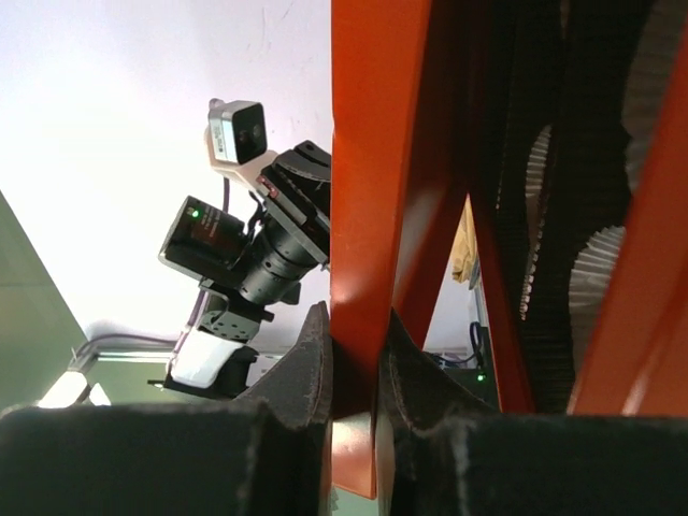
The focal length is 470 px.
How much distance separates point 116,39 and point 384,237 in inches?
32.11

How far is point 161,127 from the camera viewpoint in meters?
0.816

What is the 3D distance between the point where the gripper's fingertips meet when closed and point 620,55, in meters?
0.134

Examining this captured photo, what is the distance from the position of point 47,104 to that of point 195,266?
25.23 inches

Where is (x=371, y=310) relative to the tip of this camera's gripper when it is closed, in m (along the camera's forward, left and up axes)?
(-0.045, -0.001, 0.005)

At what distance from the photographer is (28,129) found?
2.820 feet

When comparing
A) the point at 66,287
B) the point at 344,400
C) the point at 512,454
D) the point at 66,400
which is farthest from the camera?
the point at 66,287

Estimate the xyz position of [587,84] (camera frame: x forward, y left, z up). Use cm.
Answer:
(17.3, -9.4, 6.7)

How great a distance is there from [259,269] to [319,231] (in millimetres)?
78

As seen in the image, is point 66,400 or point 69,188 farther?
point 66,400

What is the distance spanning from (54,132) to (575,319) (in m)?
0.936

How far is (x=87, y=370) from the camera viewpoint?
1.102m

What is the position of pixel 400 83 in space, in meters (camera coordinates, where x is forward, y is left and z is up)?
(0.077, -0.009, 0.029)

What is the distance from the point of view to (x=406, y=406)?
74mm

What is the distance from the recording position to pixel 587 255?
0.680 ft

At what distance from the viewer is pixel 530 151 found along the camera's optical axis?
0.930 feet

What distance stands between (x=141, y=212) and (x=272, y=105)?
1.203 ft

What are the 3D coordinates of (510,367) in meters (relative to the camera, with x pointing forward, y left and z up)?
(0.223, -0.081, -0.053)

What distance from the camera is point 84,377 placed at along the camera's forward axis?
1.058 m

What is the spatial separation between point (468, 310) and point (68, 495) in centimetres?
95.8

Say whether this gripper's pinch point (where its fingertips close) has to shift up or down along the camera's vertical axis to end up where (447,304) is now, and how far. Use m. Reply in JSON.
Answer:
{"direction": "down", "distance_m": 0.080}

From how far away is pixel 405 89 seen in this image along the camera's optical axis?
77mm

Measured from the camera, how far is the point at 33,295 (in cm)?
133.6

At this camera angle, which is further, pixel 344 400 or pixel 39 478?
pixel 344 400

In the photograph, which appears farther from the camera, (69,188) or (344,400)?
(69,188)

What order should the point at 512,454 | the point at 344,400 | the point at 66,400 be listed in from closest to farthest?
1. the point at 512,454
2. the point at 344,400
3. the point at 66,400

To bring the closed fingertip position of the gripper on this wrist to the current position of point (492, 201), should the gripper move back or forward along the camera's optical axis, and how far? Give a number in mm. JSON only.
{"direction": "forward", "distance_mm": 183}
